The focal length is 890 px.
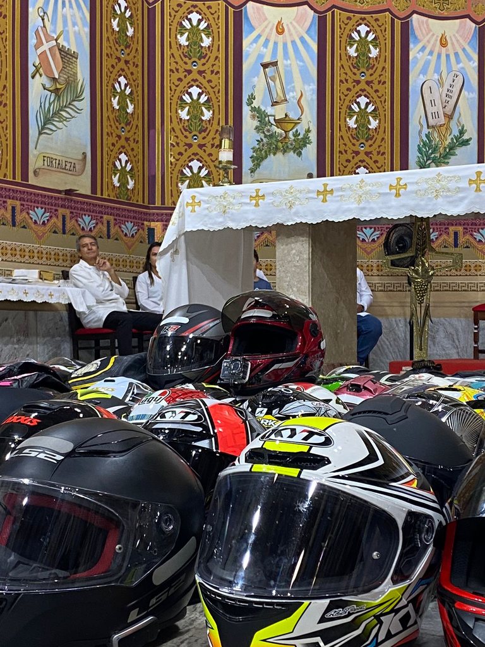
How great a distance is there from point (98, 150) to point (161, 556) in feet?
27.8

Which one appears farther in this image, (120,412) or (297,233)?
(297,233)

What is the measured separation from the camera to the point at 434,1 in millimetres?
11242

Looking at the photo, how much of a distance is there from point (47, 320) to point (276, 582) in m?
7.77

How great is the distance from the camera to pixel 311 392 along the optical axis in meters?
3.62

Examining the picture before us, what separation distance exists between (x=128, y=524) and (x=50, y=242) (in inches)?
308

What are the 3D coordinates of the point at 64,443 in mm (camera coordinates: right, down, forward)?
(-433, 292, 2154)

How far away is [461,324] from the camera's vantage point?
10.9m

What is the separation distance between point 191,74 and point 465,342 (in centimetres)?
470

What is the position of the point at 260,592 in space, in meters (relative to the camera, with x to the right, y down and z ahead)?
(0.04, 0.58, 1.90)

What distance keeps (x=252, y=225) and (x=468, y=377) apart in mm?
2149

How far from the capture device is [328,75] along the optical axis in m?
11.1

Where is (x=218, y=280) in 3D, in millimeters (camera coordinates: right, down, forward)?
(-188, -335, 6875)

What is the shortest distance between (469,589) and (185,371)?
2.80m

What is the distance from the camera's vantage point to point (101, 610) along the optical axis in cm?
207

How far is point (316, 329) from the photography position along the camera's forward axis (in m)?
4.73

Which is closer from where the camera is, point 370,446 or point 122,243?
point 370,446

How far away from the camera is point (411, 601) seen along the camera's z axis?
2043 mm

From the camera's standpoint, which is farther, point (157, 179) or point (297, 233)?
point (157, 179)

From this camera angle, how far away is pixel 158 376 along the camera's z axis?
4637mm

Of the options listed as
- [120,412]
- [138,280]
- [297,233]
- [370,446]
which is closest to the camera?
[370,446]

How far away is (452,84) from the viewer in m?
11.2

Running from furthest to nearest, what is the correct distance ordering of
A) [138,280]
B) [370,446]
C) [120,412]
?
[138,280]
[120,412]
[370,446]
